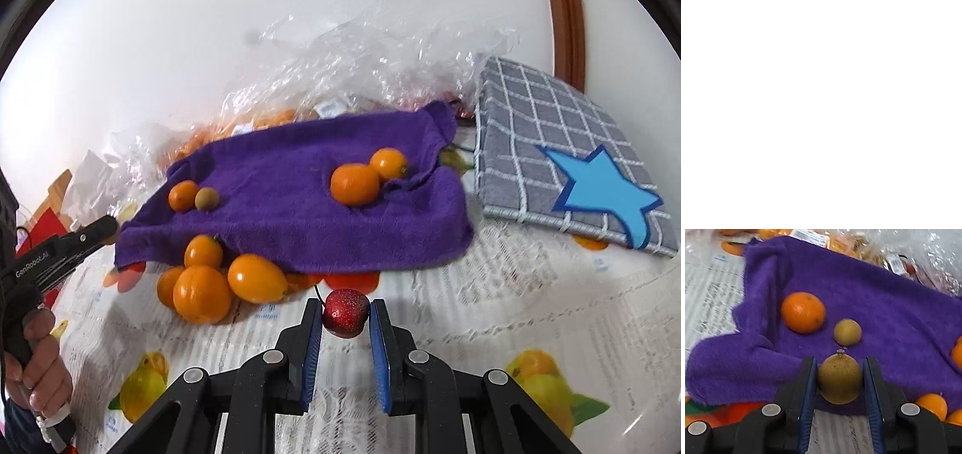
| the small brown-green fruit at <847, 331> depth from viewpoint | 232 mm. |
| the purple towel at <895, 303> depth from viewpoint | 341 mm. |
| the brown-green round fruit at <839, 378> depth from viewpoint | 118 mm. |
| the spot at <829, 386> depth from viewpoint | 119 mm. |
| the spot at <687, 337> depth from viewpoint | 183 mm. |
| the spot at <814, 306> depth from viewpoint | 224 mm. |
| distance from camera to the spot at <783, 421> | 84 mm. |
